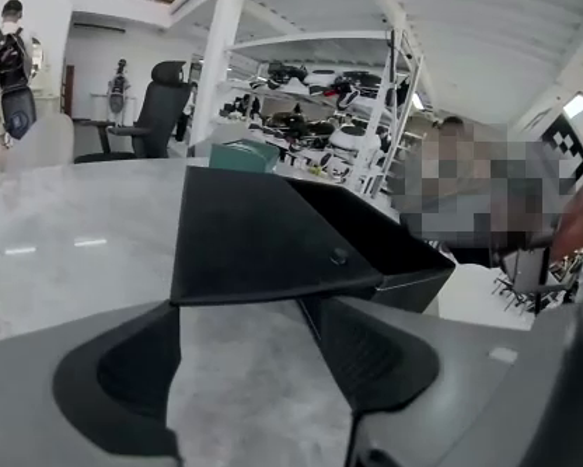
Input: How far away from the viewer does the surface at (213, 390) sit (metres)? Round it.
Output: about 0.13 metres
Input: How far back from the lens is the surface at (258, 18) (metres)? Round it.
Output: about 2.19 metres
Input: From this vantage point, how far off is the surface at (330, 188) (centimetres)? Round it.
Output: about 33 centimetres
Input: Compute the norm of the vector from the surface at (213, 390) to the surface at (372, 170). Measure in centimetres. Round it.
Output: about 161 centimetres
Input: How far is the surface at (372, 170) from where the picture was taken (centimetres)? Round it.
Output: about 150 centimetres
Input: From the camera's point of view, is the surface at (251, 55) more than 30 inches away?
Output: yes
